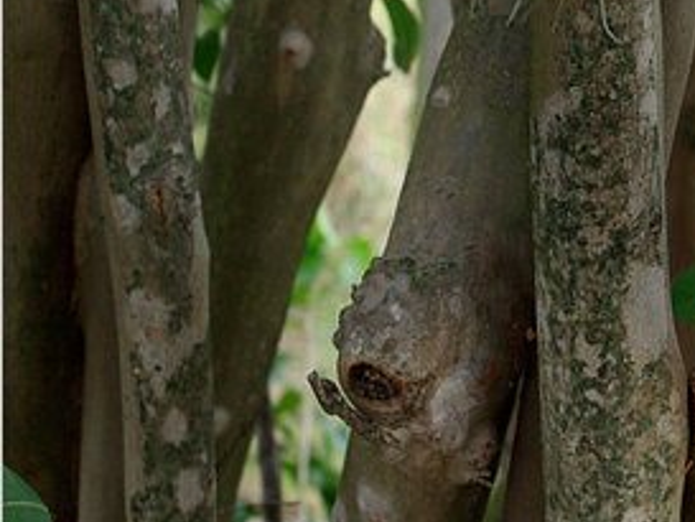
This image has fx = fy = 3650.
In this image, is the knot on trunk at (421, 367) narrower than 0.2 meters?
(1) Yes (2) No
1
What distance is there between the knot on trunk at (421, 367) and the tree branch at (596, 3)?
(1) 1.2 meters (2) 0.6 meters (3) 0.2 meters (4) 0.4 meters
3
